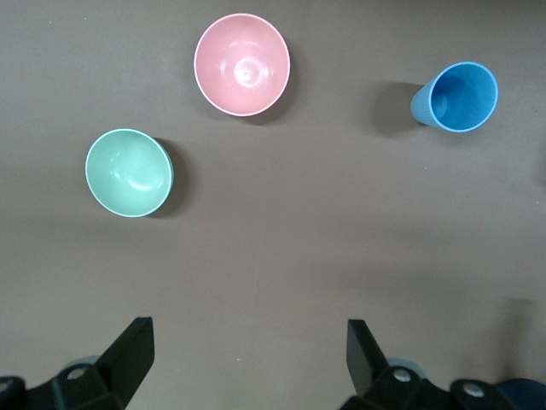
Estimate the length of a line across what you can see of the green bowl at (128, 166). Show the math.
Physical span ~ 13.5 cm
Edge pixels: (129, 129), (129, 216)
Span in pixels = 216 - 129 = 87 px
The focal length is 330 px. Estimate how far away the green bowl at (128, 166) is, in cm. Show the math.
Depth = focal length * physical span / span in pixels = 330 * 13.5 / 87 = 51.2 cm
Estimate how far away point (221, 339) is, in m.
0.609
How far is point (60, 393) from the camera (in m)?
0.097
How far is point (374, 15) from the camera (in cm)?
48.3
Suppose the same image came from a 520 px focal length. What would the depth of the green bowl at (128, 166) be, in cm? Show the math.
Depth = focal length * physical span / span in pixels = 520 * 13.5 / 87 = 80.7 cm
